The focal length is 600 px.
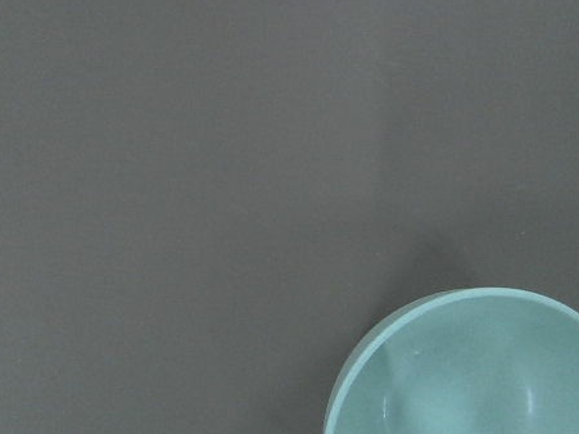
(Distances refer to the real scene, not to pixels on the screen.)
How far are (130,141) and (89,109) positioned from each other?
24 millimetres

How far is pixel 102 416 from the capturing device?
0.279 metres

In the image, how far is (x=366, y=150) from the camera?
0.288m

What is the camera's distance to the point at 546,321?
0.859ft

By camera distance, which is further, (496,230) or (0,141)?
(496,230)

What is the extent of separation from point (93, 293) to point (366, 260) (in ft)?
0.426

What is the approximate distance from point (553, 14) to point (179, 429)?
272 millimetres

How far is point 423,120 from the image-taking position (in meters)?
0.291

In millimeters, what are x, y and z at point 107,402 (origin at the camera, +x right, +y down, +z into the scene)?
(-84, 86, 279)

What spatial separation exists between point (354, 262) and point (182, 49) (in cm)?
13.0

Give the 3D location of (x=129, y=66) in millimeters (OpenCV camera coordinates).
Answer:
(-74, -70, 270)

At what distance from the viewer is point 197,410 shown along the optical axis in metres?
0.285

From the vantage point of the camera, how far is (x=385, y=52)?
11.28 inches

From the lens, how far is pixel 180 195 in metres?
0.277

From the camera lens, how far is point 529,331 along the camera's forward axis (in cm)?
27.5

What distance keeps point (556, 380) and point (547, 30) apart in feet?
0.553

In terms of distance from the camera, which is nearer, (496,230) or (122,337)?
(122,337)

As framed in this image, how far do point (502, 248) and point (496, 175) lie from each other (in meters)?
0.037

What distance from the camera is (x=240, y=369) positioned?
0.287 m

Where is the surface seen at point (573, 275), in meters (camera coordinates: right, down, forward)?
(0.143, 0.029, 0.308)

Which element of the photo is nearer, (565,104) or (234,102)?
(234,102)
